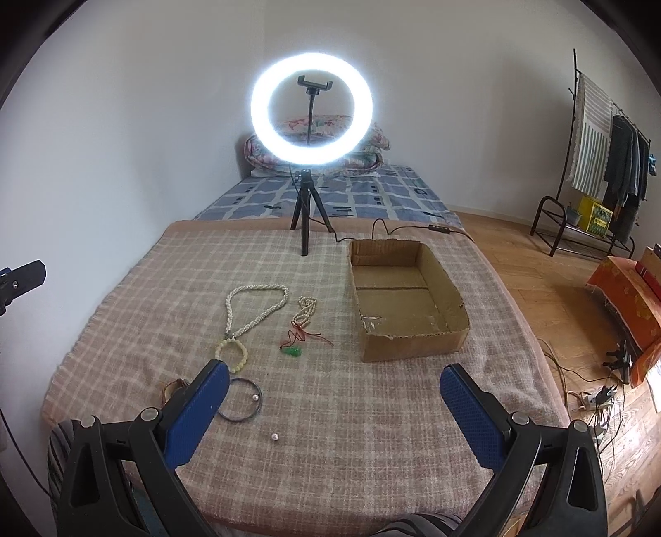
[INFO] nearest to cam (the tripod|the cardboard box at (412, 308)): the cardboard box
[INFO] the cardboard box at (412, 308) width (real): 183 millimeters
[INFO] direct distance the tripod at (306, 189)–the cardboard box at (412, 308): 365 millimeters
